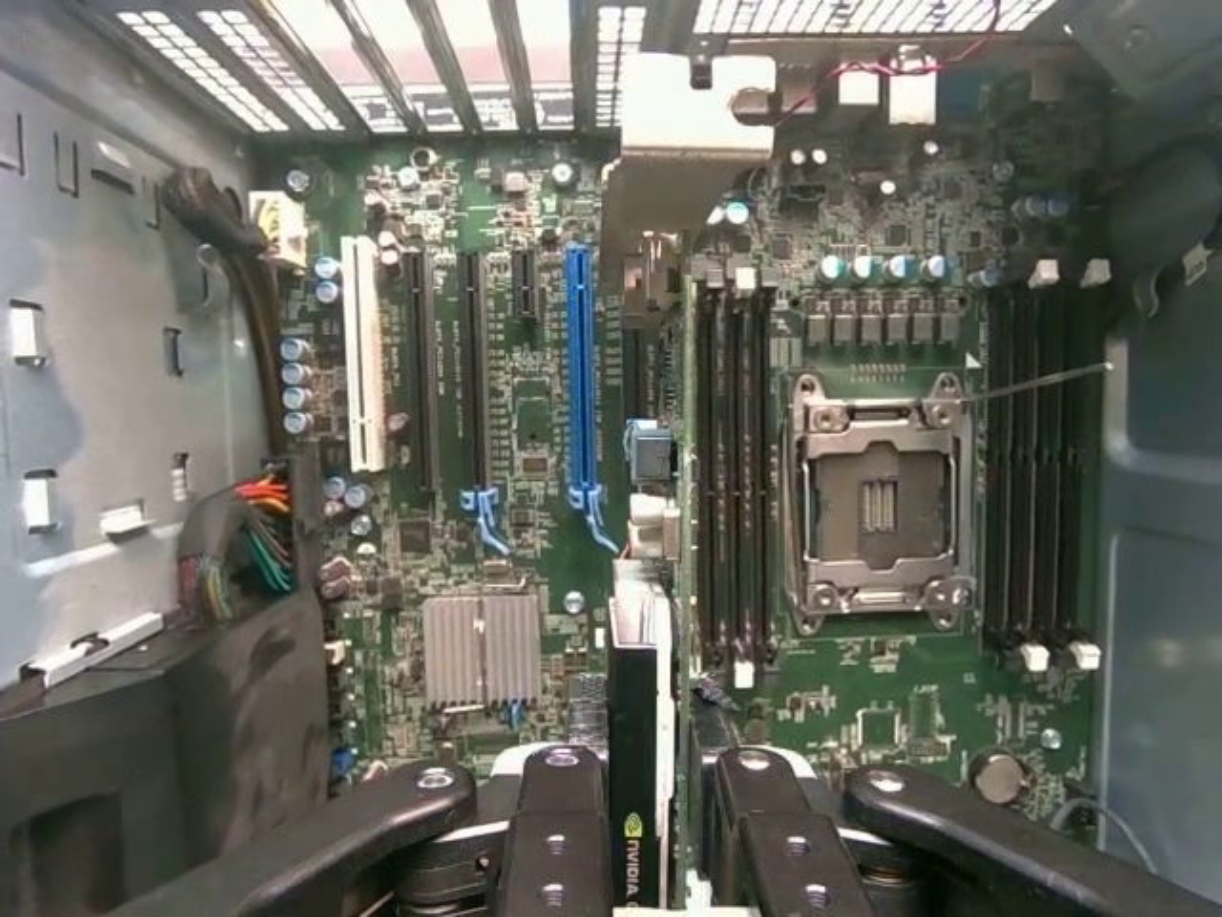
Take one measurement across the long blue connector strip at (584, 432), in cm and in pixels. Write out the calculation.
True size ≈ 11.1 cm
Opposite edges: (568, 247), (594, 540)
Size in the image = √((594 - 568)² + (540 - 247)²) = 294 px
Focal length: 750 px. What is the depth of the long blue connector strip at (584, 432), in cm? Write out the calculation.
Depth = focal length · true size / size in the image = 750 · 11.1 / 294 = 28.3 cm
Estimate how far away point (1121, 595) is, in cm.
29.1
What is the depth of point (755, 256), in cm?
28.9
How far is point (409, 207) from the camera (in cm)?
28.5
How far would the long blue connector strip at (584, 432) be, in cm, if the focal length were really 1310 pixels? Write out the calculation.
Depth = focal length · true size / size in the image = 1310 · 11.1 / 294 = 49.5 cm
